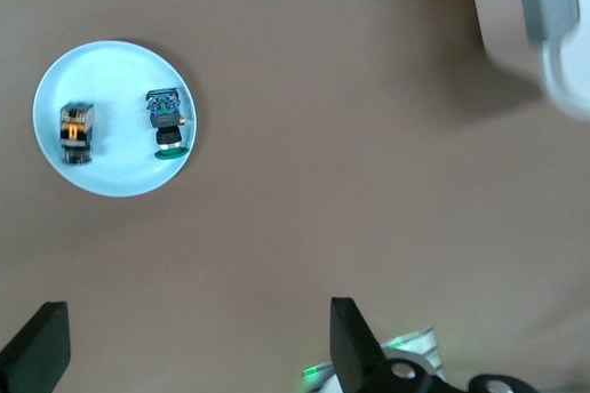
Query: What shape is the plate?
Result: Round
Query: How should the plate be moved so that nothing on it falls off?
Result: Keep it level, move slowly
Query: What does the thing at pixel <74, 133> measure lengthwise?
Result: It measures roughly 2.8 inches.
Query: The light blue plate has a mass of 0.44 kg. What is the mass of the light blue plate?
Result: 0.44 kg
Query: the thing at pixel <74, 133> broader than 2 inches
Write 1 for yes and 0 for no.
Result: 0
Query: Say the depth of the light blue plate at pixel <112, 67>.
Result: It's roughly 19.8 inches from the lens.
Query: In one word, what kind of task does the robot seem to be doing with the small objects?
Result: Sorting
